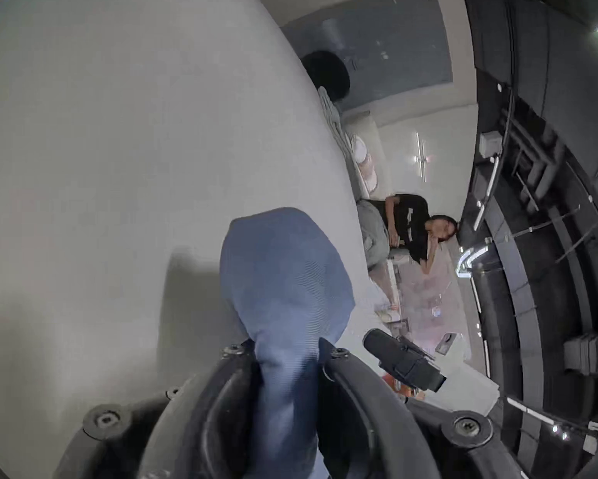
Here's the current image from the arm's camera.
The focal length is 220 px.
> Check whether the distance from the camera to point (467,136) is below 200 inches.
yes
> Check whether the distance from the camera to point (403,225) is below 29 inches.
no
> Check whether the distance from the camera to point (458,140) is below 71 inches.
no
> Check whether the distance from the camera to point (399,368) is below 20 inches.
yes
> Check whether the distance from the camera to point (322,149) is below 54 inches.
yes
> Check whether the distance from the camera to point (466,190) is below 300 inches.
yes
